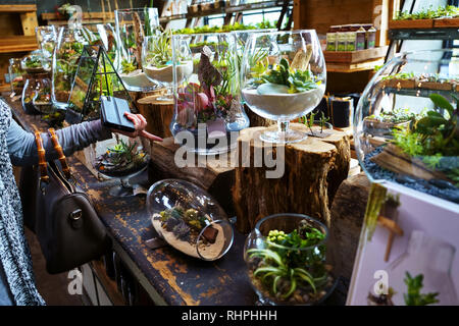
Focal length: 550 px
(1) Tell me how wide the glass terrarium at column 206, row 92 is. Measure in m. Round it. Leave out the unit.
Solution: 0.2
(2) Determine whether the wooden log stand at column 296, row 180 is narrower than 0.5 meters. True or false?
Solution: True.
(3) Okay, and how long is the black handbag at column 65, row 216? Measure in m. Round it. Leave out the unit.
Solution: 0.4
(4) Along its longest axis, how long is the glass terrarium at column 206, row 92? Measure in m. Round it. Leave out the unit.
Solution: 0.3
